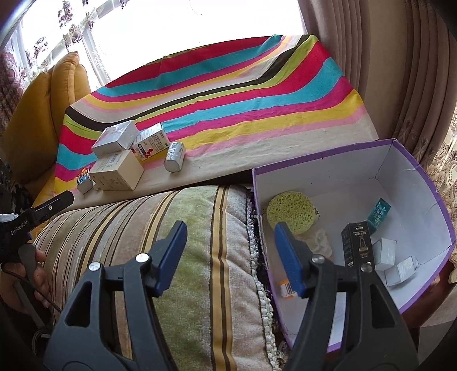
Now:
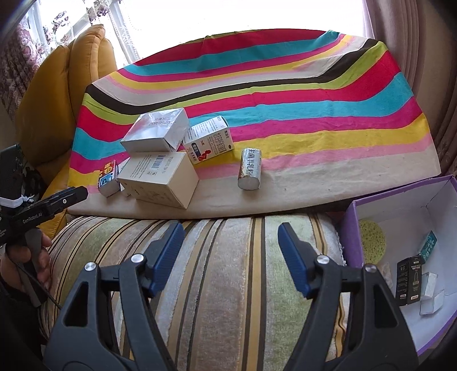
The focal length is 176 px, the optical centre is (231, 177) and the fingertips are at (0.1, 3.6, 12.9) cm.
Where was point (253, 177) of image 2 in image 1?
[172, 160]
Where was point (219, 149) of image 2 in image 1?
[159, 147]
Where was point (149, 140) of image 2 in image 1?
[108, 144]
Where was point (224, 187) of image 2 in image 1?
[159, 172]
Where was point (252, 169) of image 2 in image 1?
[172, 155]
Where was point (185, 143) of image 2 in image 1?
[133, 145]
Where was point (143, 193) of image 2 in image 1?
[106, 182]
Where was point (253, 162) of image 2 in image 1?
[174, 150]
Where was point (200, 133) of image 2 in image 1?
[144, 136]
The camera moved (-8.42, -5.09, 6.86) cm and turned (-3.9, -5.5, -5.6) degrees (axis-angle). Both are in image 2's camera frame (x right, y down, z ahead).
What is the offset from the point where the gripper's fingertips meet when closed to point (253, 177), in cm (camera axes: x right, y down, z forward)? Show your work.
Match in image 1: (172, 160)
Lens distortion: small
With the camera's turn undone = (172, 160) rotated by (3.9, 5.5, 5.6) degrees = (192, 144)
Disparity in x = 192 − 253 = -61 px
Pixels from centre = 192 − 231 = -39 px
Depth = (focal length × move right − pixels from centre × move ahead) / disparity = (176 × (-8.42) − (-39) × 6.86) / (-61) = (-1481.92 − (-267.54)) / (-61) = -1214.38 / (-61) = 19.9 cm
Right of the camera = (x − centre x) × depth / focal length = (253 − 231) × 19.9 / 176 = 2.5 cm
Down from the camera = (y − centre y) × depth / focal length = (177 − 177) × 19.9 / 176 = 0.0 cm
Offset = (right, down, depth) − fingertips = (2.5, 0.0, 19.9) − (0.1, 3.6, 12.9) = (2.4, -3.6, 7.0) cm
Between the fingers? no
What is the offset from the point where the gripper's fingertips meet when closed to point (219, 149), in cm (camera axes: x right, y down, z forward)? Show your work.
Match in image 1: (159, 147)
Lens distortion: too large to triangulate
Depth by eye ≈ 25.6 cm
Right of the camera = (x − centre x) × depth / focal length = (219 − 231) × 25.6 / 176 = -1.7 cm
Down from the camera = (y − centre y) × depth / focal length = (149 − 177) × 25.6 / 176 = -4.1 cm
Offset = (right, down, depth) − fingertips = (-1.7, -4.1, 25.6) − (0.1, 3.6, 12.9) = (-1.8, -7.7, 12.7) cm
Between the fingers? no
